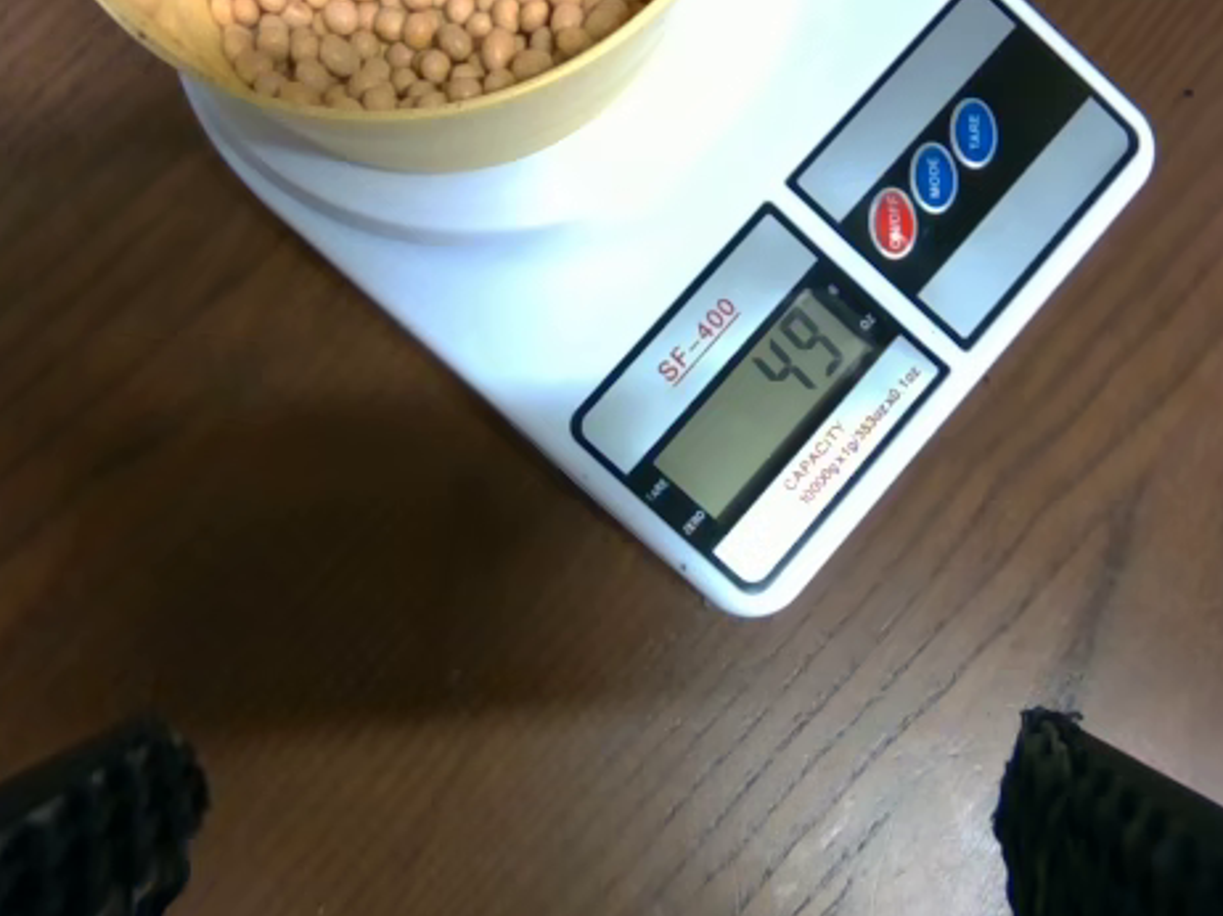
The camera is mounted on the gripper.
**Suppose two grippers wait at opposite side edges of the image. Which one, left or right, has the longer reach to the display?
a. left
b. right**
a

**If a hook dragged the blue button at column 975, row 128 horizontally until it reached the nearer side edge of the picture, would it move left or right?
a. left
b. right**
b

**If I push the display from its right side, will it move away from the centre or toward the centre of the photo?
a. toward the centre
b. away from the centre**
a

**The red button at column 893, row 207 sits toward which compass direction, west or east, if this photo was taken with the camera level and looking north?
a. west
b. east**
b

